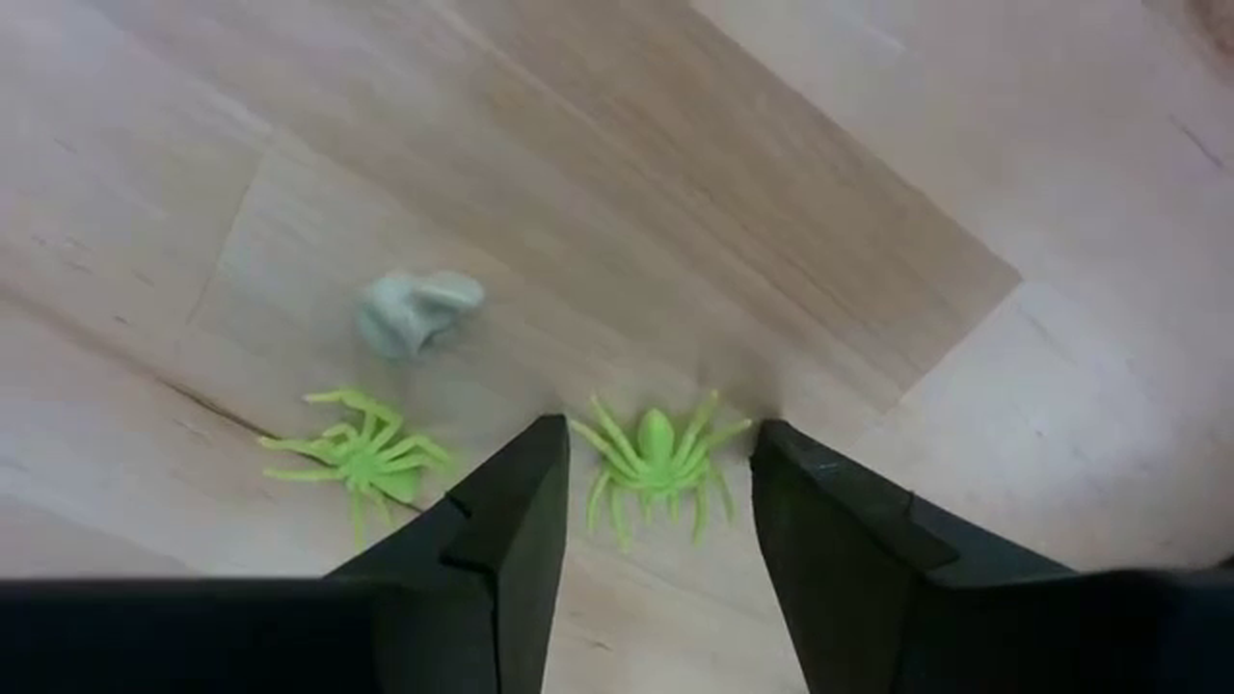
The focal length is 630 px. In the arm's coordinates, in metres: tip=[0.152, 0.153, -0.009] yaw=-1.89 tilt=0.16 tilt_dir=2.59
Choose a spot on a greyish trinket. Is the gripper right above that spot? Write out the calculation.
Greyish trinket: at (421, 313)
Going straight down, the gripper lands at: (673, 451)
Offset right in the image ≈ -0.040 m
Offset up in the image ≈ 0.026 m
Image right, in the arm's axes = (cos(yaw), sin(yaw)) = (cos(-1.89), sin(-1.89)) = (-0.314, -0.949)
Image up, in the arm's axes = (-sin(yaw), cos(yaw)) = (0.949, -0.314)
Move = offset right × image right + offset up × image up = -0.040 × (-0.314, -0.949) + 0.026 × (0.949, -0.314) = (0.037, 0.030) m
New position = tip + move = (0.152, 0.153) + (0.037, 0.030) = (0.189, 0.183) m
Distance to move = √(0.037² + 0.030²) = 0.048 m
Lined up (within 0.02 m)? 0.048 ≥ 0.02, so no
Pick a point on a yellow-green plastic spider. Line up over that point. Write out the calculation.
Yellow-green plastic spider: at (656, 457)
Going straight down, the gripper lands at: (673, 451)
Offset right in the image ≈ -0.003 m
Offset up in the image ≈ 0.000 m
Image right, in the arm's axes = (cos(yaw), sin(yaw)) = (cos(-1.89), sin(-1.89)) = (-0.314, -0.949)
Image up, in the arm's axes = (-sin(yaw), cos(yaw)) = (0.949, -0.314)
Move = offset right × image right + offset up × image up = -0.003 × (-0.314, -0.949) + 0.000 × (0.949, -0.314) = (0.001, 0.003) m
New position = tip + move = (0.152, 0.153) + (0.001, 0.003) = (0.153, 0.156) m
Distance to move = √(0.001² + 0.003²) = 0.003 m
Lined up already (within 0.02 m)? 0.003 < 0.02, so yes
